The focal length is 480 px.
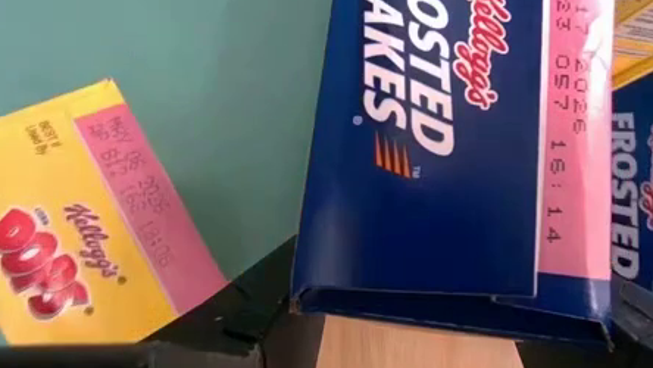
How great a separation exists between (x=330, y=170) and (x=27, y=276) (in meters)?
0.082

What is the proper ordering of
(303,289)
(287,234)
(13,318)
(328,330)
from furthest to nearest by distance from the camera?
1. (287,234)
2. (328,330)
3. (13,318)
4. (303,289)

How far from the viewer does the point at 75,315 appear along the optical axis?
0.113m

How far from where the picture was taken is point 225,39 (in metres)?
0.268

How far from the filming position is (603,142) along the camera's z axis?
6.9cm

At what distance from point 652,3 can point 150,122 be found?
0.225 m

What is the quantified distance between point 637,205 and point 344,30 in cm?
9.1

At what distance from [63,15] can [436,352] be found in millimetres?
240

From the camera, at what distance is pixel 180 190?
24.8 cm

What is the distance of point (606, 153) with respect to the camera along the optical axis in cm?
6.9

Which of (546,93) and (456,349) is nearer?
(546,93)

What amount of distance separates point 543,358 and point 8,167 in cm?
12.1

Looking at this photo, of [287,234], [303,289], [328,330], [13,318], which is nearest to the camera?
[303,289]

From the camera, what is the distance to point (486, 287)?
64mm

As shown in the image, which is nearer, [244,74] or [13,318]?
[13,318]

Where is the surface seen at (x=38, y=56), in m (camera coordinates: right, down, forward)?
(-0.133, -0.060, 0.240)

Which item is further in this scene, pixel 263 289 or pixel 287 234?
pixel 287 234

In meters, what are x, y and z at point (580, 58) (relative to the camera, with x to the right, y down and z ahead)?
(0.039, -0.020, 0.070)

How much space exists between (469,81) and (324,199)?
2.8cm

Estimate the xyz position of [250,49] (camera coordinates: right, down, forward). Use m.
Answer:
(-0.041, -0.074, 0.271)

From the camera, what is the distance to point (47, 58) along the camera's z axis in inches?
9.49

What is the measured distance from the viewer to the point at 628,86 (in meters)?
0.126

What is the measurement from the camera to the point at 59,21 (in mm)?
246
